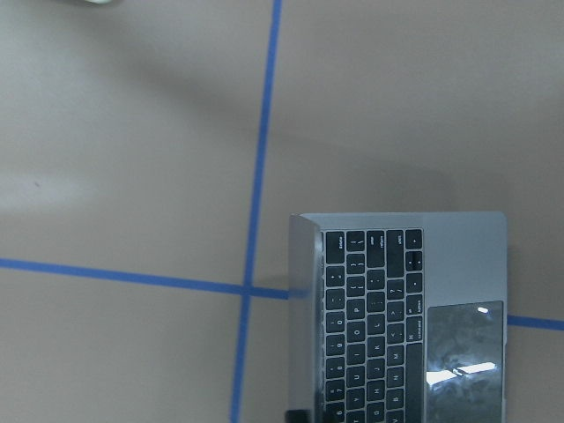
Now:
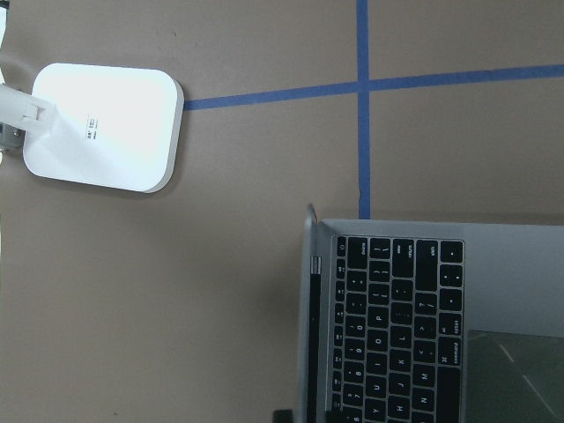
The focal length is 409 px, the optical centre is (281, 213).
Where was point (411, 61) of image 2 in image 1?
out of view
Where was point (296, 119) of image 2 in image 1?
out of view
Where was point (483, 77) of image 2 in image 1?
out of view
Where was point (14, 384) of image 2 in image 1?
out of view
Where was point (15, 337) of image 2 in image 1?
out of view
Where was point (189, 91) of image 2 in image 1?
out of view
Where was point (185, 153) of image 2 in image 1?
out of view
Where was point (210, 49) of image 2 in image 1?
out of view
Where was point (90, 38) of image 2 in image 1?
out of view
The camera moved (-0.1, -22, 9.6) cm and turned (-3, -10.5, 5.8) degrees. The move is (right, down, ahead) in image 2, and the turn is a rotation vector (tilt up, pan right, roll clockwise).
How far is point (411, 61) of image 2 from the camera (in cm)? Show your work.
In image 1: out of view, so can't triangulate
Depth by eye ≈ 35.5 cm
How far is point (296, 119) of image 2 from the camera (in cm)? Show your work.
In image 1: out of view, so can't triangulate
Depth by eye ≈ 37.9 cm
